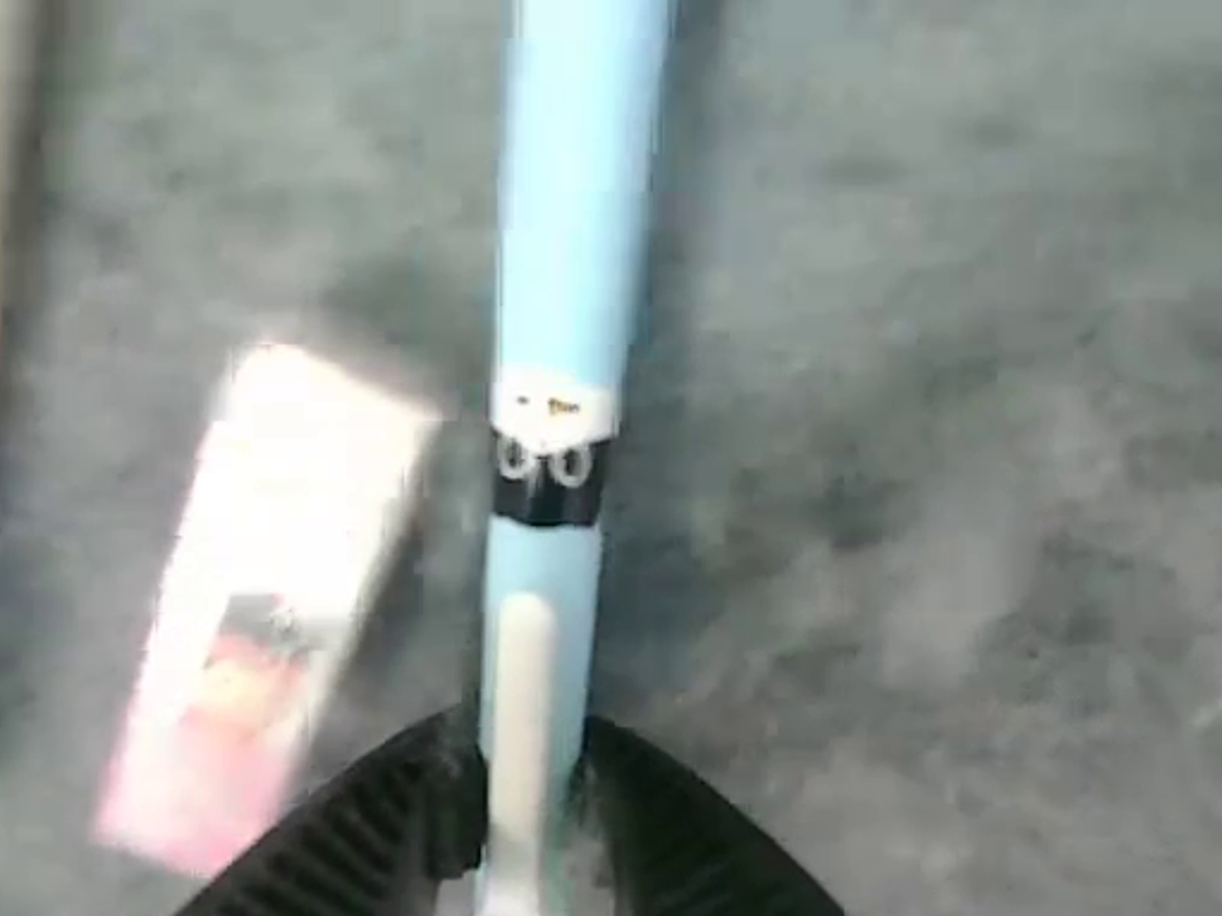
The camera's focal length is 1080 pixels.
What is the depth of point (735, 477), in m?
0.11
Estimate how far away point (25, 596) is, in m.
0.12
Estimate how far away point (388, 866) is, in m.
0.10
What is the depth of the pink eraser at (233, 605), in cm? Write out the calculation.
Actual size ~ 1.9 cm
Edge pixels: (164, 583), (355, 645)
Apparent size = sqrt((355 - 164)**2 + (645 - 583)**2) = 201 px
Distance = focal length * actual size / apparent size = 1080 * 1.9 / 201 = 10.2 cm
